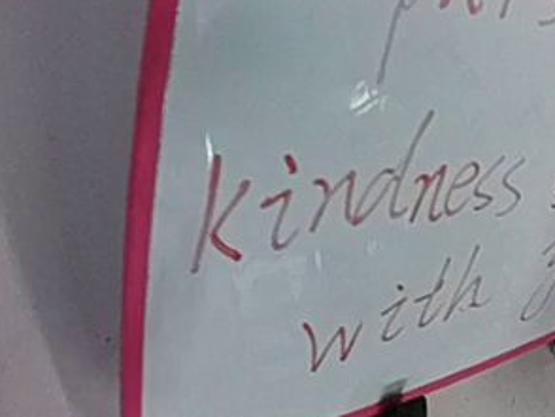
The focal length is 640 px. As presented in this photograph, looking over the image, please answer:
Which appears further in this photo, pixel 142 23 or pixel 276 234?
pixel 142 23

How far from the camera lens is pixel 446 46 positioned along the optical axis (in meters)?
0.187

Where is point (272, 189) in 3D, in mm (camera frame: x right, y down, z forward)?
(-1, -5, 178)

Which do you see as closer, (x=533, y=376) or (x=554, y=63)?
(x=554, y=63)

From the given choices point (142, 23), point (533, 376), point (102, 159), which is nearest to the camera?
point (102, 159)

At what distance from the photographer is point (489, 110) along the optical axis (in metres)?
0.211

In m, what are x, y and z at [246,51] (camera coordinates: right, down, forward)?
(-0.008, -0.038, 0.154)

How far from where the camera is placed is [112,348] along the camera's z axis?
24.7 cm

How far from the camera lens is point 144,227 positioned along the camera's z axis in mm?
163

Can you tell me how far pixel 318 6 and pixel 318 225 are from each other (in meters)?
0.067

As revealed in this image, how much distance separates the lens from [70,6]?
0.949ft

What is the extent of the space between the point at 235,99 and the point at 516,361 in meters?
0.267

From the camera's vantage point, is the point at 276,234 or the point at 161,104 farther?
the point at 276,234

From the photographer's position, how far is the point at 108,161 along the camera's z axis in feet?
0.898

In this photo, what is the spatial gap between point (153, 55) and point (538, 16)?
136mm

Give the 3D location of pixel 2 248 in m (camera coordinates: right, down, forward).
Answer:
(-0.108, 0.017, 0.238)

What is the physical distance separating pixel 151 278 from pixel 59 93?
0.137m

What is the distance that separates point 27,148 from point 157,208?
0.123 m

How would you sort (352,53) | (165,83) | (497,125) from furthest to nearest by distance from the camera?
(497,125)
(352,53)
(165,83)

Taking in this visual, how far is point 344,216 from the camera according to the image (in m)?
0.198

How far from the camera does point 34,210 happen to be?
0.250 meters

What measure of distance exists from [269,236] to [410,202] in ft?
0.177

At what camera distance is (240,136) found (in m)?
0.165
